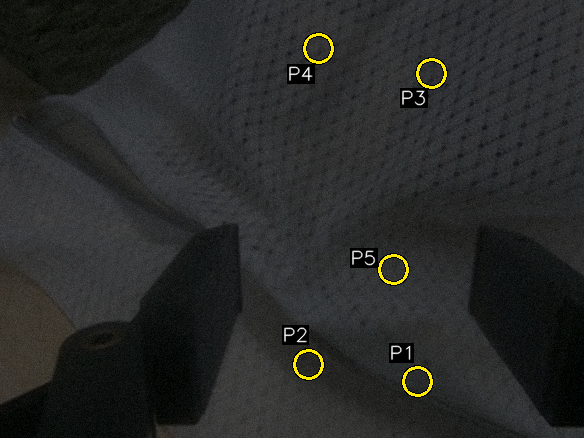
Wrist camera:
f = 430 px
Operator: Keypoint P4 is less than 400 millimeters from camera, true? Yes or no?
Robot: Yes
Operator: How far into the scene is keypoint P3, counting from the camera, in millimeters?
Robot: Approx. 156 millimeters
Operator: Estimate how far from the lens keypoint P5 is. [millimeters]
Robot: Approx. 172 millimeters
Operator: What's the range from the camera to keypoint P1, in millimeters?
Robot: Approx. 158 millimeters
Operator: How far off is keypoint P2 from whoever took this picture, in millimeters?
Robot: Approx. 174 millimeters
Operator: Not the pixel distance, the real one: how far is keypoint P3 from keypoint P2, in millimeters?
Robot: Approx. 123 millimeters
